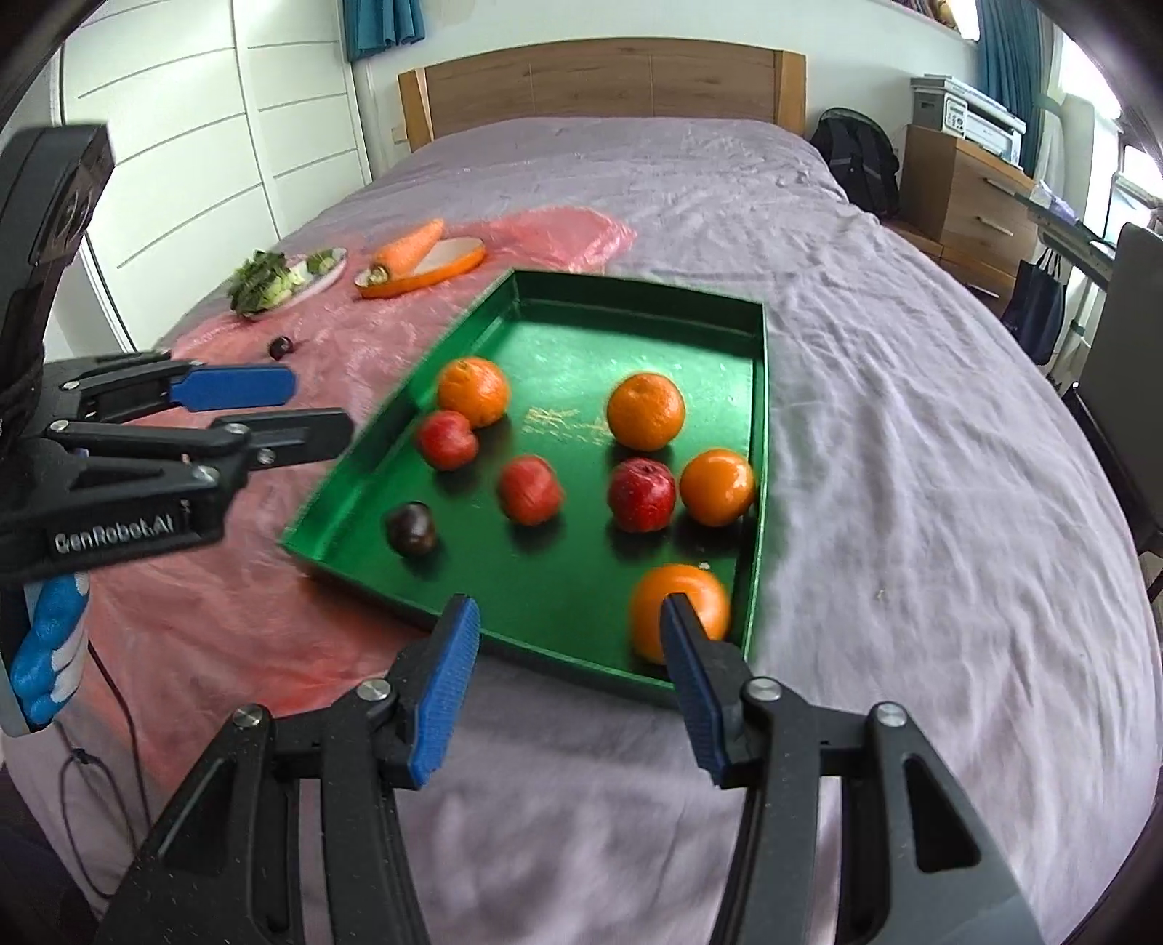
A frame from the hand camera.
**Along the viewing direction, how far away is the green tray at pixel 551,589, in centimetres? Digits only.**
20.1

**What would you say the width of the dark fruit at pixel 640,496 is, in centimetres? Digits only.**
3.1

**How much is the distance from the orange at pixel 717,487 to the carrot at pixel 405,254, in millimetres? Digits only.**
472

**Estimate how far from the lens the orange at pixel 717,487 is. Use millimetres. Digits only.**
199

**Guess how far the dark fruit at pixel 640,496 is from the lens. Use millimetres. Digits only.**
199

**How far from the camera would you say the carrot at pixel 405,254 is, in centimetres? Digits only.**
46.6

